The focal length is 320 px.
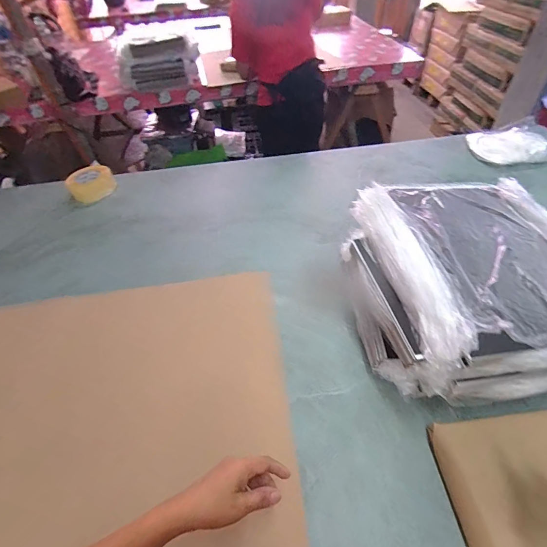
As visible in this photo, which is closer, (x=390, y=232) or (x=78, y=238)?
(x=390, y=232)

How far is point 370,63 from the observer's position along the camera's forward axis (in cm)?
184.5

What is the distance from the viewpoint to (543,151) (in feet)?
3.24

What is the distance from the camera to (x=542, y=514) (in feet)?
1.34

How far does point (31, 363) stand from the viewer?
859 millimetres

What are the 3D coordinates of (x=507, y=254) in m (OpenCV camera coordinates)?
(0.364, -0.029, 0.487)

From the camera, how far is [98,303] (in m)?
0.84

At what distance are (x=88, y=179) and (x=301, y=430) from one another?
109.1 cm

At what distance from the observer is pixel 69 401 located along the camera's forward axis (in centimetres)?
90.5

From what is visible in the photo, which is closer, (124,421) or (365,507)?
(365,507)

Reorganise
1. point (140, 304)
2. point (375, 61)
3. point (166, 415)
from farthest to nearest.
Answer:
point (375, 61), point (166, 415), point (140, 304)

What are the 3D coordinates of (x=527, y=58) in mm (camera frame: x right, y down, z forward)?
(1606, -1350, 2009)

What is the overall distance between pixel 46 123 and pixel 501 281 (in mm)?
2740

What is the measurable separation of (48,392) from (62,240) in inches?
17.07

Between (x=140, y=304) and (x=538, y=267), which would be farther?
(x=140, y=304)

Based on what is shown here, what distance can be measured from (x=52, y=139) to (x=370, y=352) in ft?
7.74

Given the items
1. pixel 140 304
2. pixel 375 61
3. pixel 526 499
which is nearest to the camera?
pixel 526 499

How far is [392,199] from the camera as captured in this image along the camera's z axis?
0.59 metres

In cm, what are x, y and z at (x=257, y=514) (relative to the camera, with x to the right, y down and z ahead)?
(-2.2, 35.2, 46.3)

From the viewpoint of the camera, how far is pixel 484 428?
1.549 feet

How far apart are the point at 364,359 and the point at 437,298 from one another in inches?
8.80

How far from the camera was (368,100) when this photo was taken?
2.04 metres

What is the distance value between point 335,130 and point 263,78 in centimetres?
79.9
